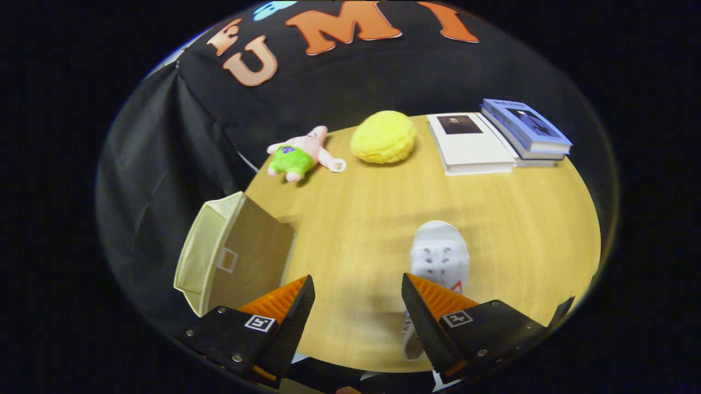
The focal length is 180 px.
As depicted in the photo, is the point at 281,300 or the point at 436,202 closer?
the point at 281,300

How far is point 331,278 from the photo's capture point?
11.66 inches

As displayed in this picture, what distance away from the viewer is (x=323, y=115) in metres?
0.696

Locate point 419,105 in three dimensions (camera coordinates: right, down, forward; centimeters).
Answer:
(25.1, -44.4, 57.1)

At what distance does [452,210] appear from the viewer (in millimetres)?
281

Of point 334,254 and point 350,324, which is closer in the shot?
point 350,324

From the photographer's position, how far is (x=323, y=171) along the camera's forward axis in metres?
0.498

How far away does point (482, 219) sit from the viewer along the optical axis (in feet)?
0.812

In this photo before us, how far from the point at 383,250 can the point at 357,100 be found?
0.646 meters

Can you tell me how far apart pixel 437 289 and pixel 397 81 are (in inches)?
28.04

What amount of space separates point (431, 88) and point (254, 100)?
794mm

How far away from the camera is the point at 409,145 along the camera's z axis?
37.3 centimetres

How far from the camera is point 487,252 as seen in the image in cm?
21.3

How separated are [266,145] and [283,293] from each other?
100.3 centimetres

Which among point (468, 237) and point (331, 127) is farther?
point (331, 127)

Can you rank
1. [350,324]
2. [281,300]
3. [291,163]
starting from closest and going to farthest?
[281,300] → [350,324] → [291,163]

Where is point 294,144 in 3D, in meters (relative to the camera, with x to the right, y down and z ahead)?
(-0.171, -0.193, 0.464)

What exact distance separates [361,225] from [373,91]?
586 millimetres

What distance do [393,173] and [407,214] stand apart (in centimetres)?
12.4

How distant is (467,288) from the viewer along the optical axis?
0.197 meters

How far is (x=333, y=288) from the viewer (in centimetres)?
28.3

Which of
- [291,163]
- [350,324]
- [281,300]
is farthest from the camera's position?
[291,163]

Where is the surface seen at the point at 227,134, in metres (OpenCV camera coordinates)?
(-0.756, -0.475, 0.788)
